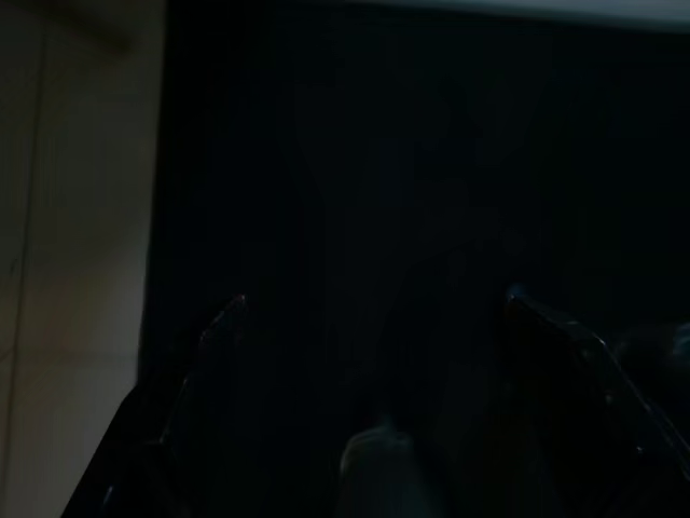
Looking at this photo, would you say point column 88, row 66 is nearer to the camera than point column 230, row 335? (yes/no)
no
Camera-to-point column 555, row 318 range? Use mm. A rough figure will do. Reply in plain English.
Its depth is about 87mm.
Distance of point column 617, row 395 from the lens? Use mm. A rough figure will do. Reply in plain English.
That's 70mm.
How far do you reckon point column 230, row 335 is from point column 642, row 423? Use mm. A rough figure will do. Reply in plain English.
Best guess: 79mm.
Camera-wise, point column 642, row 423 or point column 223, row 342, which is closer? Reply in plain English.
point column 642, row 423
So how far is point column 88, row 66 from point column 617, row 395? Use mm. A rough figure will do. Reply in plain English.
I get 827mm.
How far off is point column 167, row 498 from whoever took this picture? Use mm. A rough figure will do. Reply in plain English.
Point column 167, row 498 sits about 68mm away.
What's the spatial distance between point column 167, row 498 and point column 223, row 342? Use mm. A rough figure will do. Reply in plain English.
Just about 32mm.
